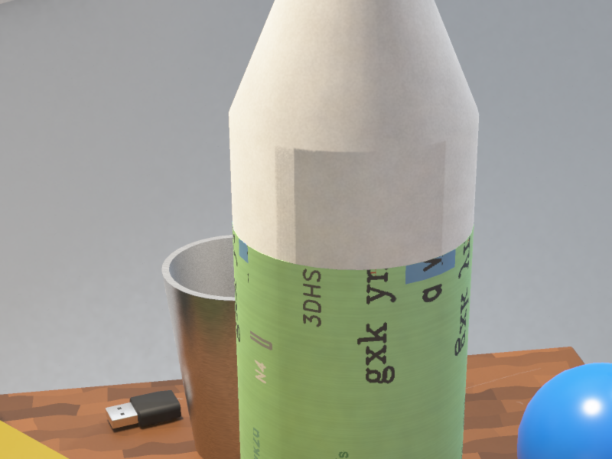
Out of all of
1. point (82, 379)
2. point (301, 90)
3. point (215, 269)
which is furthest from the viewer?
point (82, 379)

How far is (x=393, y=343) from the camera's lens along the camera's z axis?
1.169ft

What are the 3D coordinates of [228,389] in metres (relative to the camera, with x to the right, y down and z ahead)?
(-0.032, 0.066, 0.493)

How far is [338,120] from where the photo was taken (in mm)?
331

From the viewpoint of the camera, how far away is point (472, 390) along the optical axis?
0.573 meters

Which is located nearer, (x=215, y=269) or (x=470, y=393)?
(x=215, y=269)

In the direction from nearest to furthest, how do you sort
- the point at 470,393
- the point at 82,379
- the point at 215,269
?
1. the point at 215,269
2. the point at 470,393
3. the point at 82,379

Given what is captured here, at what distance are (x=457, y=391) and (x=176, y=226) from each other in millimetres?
2049

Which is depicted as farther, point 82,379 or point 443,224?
point 82,379

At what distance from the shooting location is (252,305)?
1.206ft

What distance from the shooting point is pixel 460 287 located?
0.367 m

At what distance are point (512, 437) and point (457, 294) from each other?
0.189m

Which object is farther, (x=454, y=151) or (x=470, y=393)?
(x=470, y=393)

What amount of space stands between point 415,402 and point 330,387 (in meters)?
0.027

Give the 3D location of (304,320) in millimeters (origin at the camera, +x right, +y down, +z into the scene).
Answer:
(-1, 27, 355)

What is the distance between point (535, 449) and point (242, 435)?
0.121m

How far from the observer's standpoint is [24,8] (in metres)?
4.242

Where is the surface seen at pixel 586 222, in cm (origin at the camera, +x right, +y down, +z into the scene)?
(56.3, -1.3, 240.5)

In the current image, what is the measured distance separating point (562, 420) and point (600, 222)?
202.2 centimetres

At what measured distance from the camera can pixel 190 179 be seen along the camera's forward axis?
2.652m

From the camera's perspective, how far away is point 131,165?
8.979 ft

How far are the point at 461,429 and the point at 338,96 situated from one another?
129 millimetres

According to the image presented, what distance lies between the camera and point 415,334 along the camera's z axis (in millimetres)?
358
